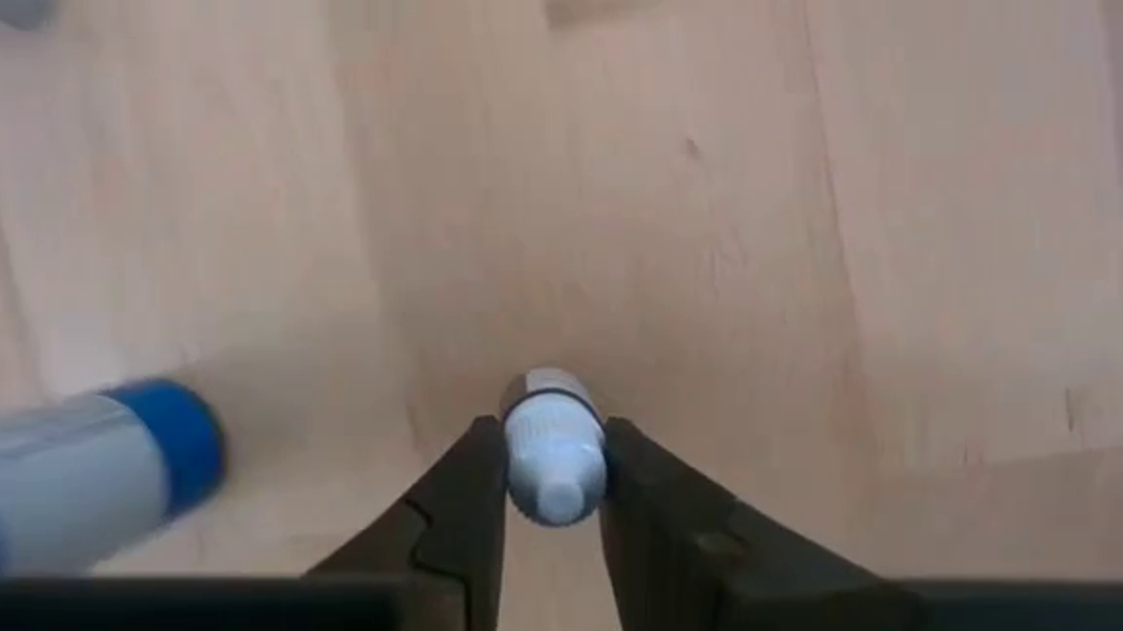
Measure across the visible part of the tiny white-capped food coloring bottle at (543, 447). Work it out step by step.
Real size ~ 1.5 cm
Opposite edges: (508, 449), (605, 444)
Apparent size = sqrt((605 - 508)**2 + (449 - 444)**2) = 97 px
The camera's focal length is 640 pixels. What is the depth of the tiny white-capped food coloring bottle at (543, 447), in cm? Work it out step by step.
Depth = focal length * real size / apparent size = 640 * 1.5 / 97 = 9.9 cm
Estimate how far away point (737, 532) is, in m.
0.067
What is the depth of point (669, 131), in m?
0.126
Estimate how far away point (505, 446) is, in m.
0.092
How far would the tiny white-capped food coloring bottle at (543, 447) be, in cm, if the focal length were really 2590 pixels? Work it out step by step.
Depth = focal length * real size / apparent size = 2590 * 1.5 / 97 = 40.1 cm
